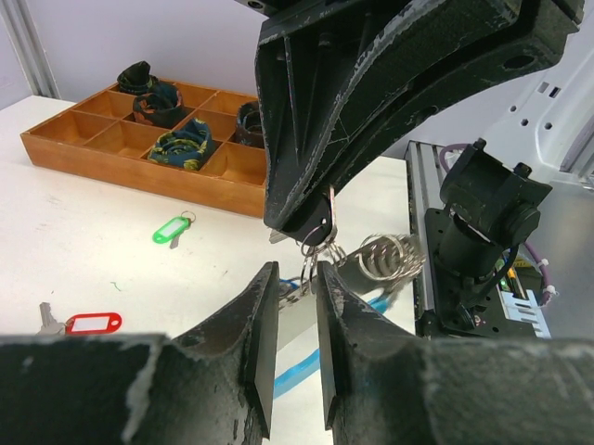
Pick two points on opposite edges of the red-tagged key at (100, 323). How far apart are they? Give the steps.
Real size ≈ 4.9 cm
Edge pixels: (65, 325), (122, 322)
Apparent size = √((122 - 65)² + (325 - 322)²) = 57 px
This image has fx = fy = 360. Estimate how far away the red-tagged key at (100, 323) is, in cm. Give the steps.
Distance = focal length × real size / apparent size = 360 × 4.9 / 57 = 30.9 cm
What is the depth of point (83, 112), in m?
0.543
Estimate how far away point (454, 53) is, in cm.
10.3
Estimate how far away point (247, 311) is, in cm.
9.3
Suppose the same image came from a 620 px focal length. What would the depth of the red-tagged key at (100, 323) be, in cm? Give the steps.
Distance = focal length × real size / apparent size = 620 × 4.9 / 57 = 53.3 cm
